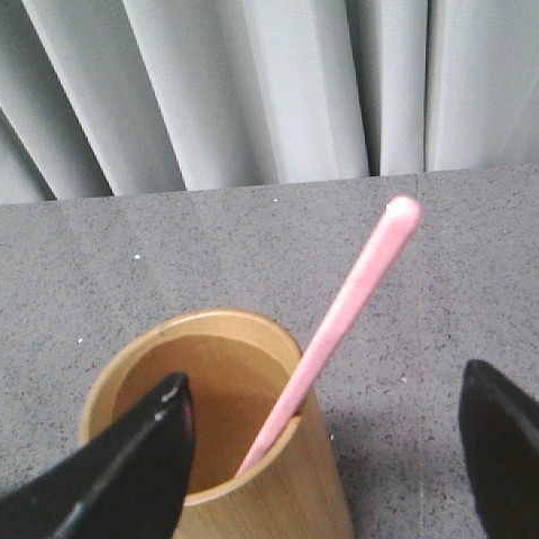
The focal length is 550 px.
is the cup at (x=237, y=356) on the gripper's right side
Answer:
no
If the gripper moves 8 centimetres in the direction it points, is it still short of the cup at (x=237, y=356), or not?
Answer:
yes
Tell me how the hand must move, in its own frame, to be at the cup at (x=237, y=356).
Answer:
left 3.8 centimetres, down 4.7 centimetres, forward 10.0 centimetres
